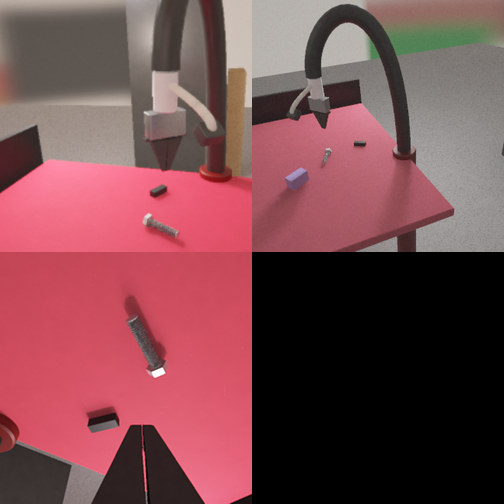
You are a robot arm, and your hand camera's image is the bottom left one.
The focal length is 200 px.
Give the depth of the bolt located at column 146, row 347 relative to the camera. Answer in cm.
The depth is 24.2 cm.
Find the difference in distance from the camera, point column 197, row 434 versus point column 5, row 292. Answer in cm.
Around 13.8 cm deeper.
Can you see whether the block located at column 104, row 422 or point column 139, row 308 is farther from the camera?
The block located at column 104, row 422, I'd say.
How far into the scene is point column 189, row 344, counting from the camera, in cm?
About 26.0 cm.
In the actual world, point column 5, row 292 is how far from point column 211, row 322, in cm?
I'd say 23.8 cm.
